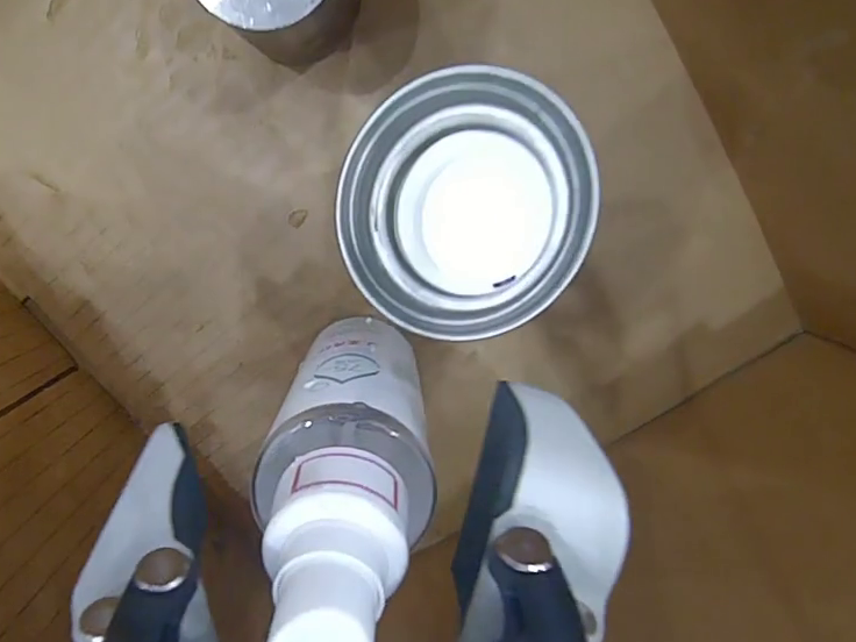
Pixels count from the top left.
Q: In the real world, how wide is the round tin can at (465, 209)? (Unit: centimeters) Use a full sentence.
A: A gripper closing on the round tin can at (465, 209) needs an opening of about 6.0 cm.
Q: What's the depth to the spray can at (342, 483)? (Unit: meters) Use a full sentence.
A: The spray can at (342, 483) appears at a camera distance of 0.089 m.
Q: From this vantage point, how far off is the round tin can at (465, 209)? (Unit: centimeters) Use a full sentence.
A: From the viewpoint of this photo, the round tin can at (465, 209) is 12.8 cm away.
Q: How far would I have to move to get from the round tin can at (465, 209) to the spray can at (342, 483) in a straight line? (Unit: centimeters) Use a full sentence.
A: From the round tin can at (465, 209) to the spray can at (342, 483) it is 7.3 cm.
